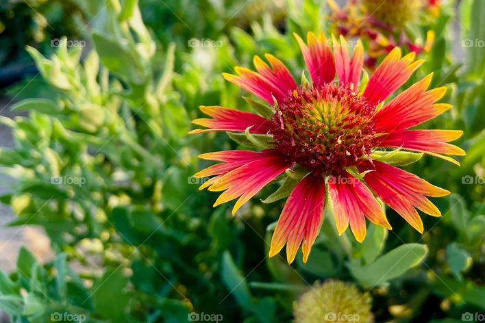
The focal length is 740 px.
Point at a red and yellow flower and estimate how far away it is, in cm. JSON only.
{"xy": [330, 141], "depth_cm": 17.5}
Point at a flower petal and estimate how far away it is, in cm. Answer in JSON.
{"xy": [300, 218], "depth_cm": 16.3}
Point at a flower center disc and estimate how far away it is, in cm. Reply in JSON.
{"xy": [324, 128], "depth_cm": 17.6}
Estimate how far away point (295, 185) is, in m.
0.170
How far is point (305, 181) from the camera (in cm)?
17.2
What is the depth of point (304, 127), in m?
0.177
